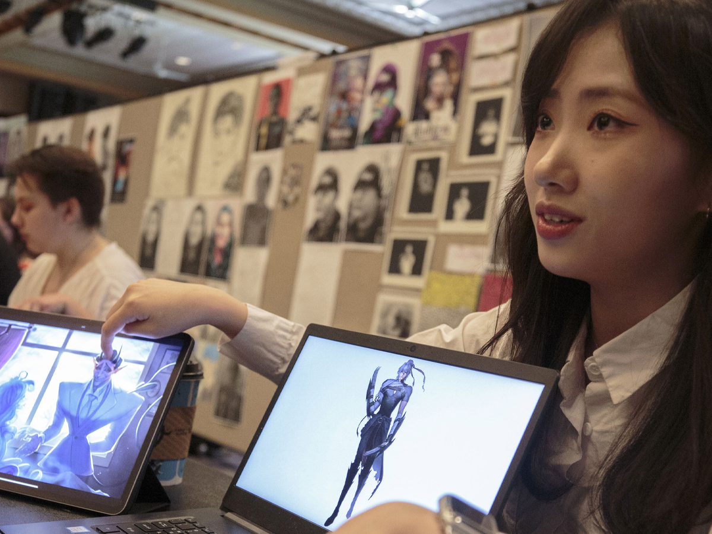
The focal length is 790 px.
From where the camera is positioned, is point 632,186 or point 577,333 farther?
point 577,333

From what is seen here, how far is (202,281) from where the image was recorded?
324 cm

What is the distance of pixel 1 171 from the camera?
17.2 ft

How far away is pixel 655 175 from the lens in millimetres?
701

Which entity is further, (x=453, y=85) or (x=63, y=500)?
(x=453, y=85)

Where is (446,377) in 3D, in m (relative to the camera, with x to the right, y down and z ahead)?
(0.08, 0.10, 0.71)

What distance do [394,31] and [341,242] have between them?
14.7ft

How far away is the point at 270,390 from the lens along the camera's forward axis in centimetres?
288

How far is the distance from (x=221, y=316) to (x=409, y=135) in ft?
5.57

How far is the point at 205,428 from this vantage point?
315 cm

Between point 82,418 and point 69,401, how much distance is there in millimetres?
29

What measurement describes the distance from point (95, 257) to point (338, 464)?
1.69 meters

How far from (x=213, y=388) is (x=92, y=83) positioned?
21.6 ft

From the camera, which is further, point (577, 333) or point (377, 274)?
point (377, 274)

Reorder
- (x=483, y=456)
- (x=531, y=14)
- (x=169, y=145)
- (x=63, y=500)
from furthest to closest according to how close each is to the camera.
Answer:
(x=169, y=145) > (x=531, y=14) > (x=63, y=500) > (x=483, y=456)

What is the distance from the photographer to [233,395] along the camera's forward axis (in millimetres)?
3030

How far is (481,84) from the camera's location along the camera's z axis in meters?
2.37

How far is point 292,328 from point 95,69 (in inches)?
334

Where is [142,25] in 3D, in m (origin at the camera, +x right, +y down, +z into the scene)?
(-1.87, -2.11, 6.85)

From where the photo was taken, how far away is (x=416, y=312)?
245cm

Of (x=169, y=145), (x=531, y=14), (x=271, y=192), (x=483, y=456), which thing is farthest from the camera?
(x=169, y=145)

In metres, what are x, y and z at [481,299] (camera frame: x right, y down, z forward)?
(0.35, 0.09, 2.26)

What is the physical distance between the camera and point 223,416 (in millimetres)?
3074
